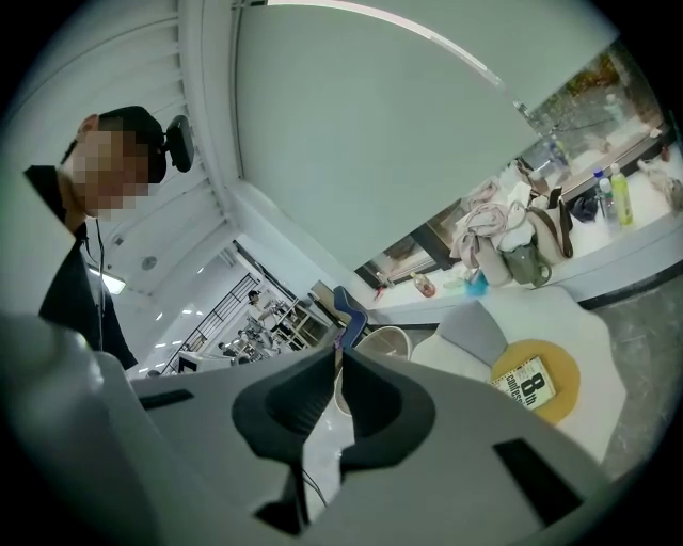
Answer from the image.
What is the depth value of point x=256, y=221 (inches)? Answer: That's 70.1 inches.
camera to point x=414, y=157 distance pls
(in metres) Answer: 0.604 metres from the camera.
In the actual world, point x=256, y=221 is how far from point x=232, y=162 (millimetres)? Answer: I'd say 731 millimetres.
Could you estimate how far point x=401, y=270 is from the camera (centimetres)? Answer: Looks like 150.3 centimetres.
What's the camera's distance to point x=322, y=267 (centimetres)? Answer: Estimated at 165.4 centimetres.
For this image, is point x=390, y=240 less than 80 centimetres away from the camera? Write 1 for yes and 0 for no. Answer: 0
